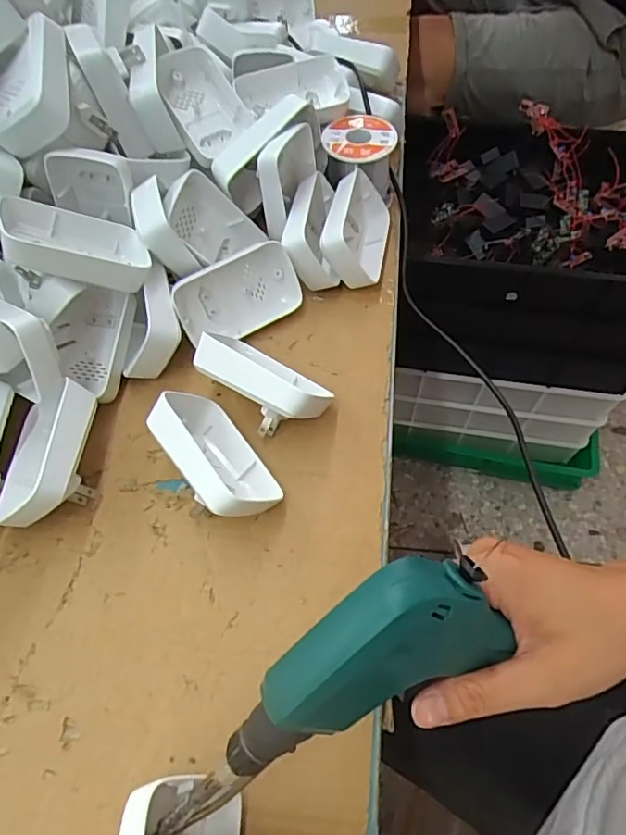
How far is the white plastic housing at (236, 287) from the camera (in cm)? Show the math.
Edges: (181, 324), (295, 271)
True size ~ 9.8 cm
Apparent size = sqrt((295 - 181)**2 + (324 - 271)**2) = 126 px
Focal length ~ 560 px
Depth = focal length * true size / apparent size = 560 * 9.8 / 126 = 43.6 cm
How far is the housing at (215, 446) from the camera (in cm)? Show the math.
Edges: (164, 391), (255, 514)
True size ~ 10.0 cm
Apparent size = sqrt((255 - 164)**2 + (514 - 391)**2) = 153 px
Depth = focal length * true size / apparent size = 560 * 10.0 / 153 = 36.6 cm
